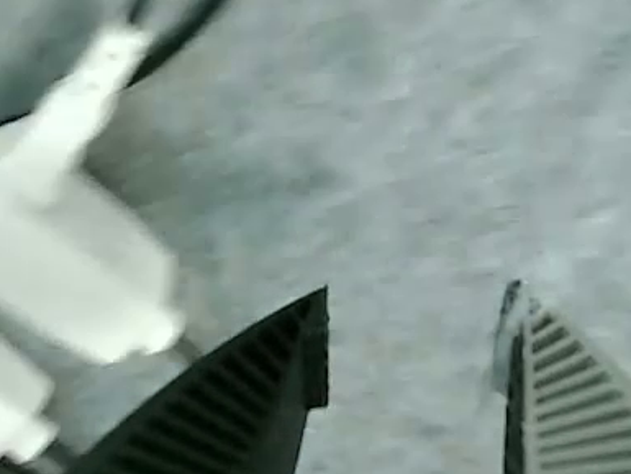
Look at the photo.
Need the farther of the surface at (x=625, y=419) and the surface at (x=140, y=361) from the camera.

surface at (x=140, y=361)

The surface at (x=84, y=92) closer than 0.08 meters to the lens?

no

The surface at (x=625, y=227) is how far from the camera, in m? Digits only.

0.172

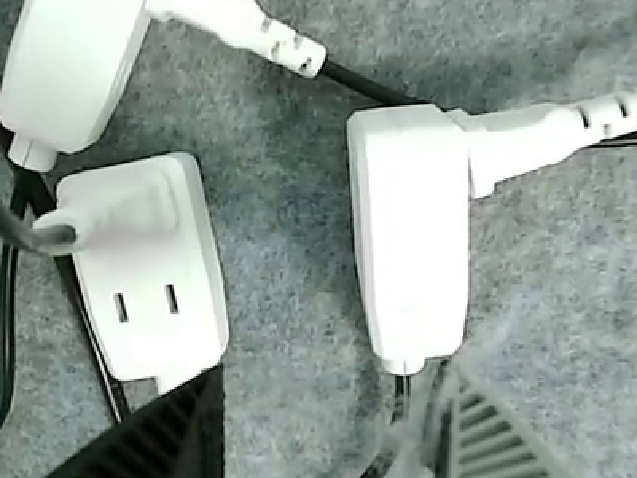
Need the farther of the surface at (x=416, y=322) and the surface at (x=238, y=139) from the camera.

surface at (x=238, y=139)

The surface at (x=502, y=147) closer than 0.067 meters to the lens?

no

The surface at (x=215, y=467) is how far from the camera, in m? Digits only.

0.119

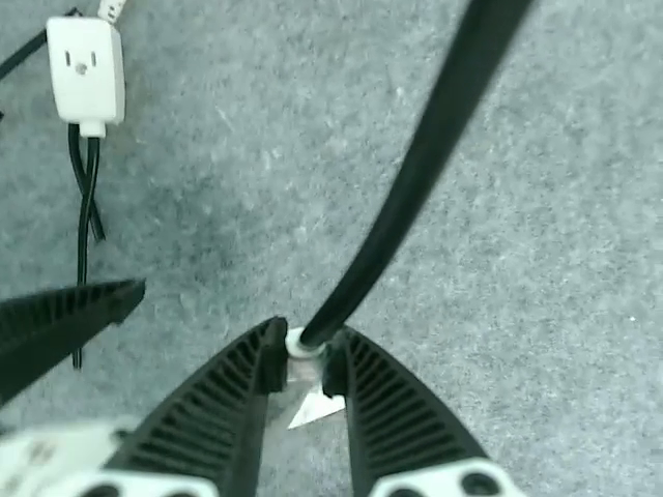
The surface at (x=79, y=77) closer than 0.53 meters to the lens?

yes

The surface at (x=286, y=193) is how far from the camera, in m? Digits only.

0.240

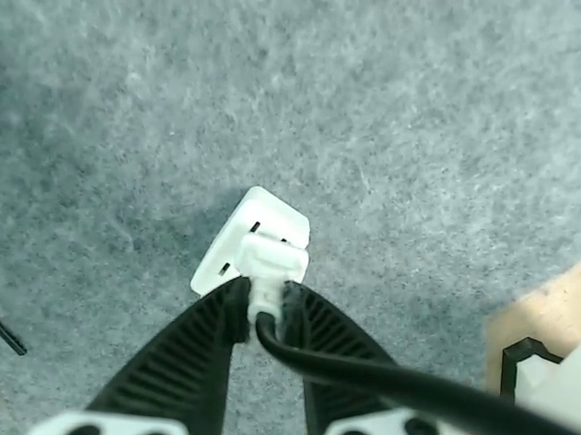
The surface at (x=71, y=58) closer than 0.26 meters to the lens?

yes

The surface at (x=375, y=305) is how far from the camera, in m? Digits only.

0.183

